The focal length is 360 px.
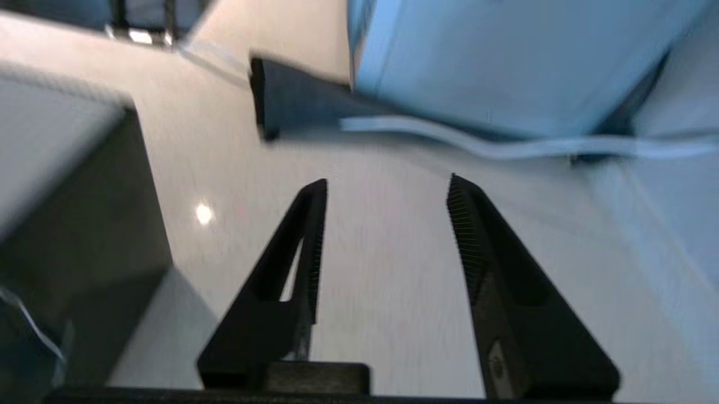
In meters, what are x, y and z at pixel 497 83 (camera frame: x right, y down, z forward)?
(0.165, -0.150, 0.443)

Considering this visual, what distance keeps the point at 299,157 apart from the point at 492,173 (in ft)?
0.787

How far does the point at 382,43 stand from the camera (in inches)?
15.87

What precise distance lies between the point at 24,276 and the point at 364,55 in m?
0.364

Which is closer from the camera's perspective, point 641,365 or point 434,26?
point 641,365

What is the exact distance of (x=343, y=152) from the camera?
41.4cm

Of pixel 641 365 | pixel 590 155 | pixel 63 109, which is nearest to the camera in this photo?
pixel 63 109

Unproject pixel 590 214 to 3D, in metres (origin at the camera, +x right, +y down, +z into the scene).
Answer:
(0.284, 0.011, 0.451)

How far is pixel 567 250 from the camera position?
1.308 ft

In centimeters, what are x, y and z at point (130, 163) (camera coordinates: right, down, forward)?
(-12.4, -2.3, 19.1)

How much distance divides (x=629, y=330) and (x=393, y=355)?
0.245 metres

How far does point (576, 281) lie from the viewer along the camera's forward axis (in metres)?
0.373

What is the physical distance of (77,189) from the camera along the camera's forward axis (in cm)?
15.4

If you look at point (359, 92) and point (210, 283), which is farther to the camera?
point (359, 92)

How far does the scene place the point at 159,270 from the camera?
0.873 ft

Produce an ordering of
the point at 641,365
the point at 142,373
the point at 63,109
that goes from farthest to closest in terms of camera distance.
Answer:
the point at 641,365, the point at 142,373, the point at 63,109

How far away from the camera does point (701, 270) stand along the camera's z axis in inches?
14.74

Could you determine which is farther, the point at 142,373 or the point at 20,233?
the point at 142,373

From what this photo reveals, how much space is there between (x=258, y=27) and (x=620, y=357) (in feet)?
2.014

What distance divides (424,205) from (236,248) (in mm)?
196

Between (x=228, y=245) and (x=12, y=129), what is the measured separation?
174mm

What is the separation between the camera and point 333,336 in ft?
0.900

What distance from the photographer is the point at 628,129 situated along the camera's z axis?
1.547 ft
